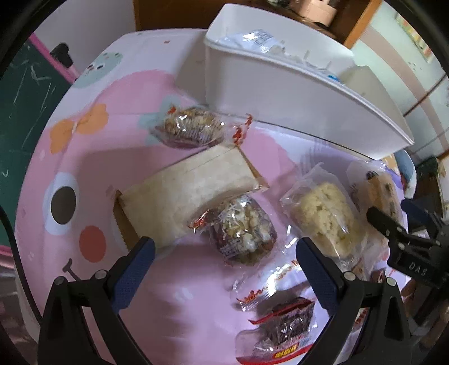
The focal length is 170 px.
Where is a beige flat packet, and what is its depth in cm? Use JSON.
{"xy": [188, 193], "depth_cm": 13.1}
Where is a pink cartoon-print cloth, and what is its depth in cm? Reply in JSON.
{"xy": [121, 157], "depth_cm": 14.7}
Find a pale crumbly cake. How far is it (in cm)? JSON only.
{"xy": [323, 216], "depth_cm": 12.4}
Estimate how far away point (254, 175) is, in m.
0.147
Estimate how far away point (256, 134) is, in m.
0.176
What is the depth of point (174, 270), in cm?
12.5
